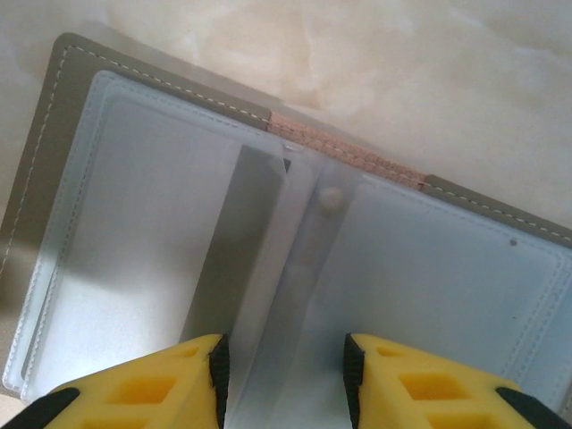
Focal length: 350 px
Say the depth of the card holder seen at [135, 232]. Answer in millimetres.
92 mm
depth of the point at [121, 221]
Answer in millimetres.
93 mm
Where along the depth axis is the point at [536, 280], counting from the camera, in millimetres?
90 mm
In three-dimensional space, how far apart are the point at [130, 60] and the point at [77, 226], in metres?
0.048 m
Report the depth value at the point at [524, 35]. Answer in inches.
3.5 in
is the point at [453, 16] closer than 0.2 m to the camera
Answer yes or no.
Yes
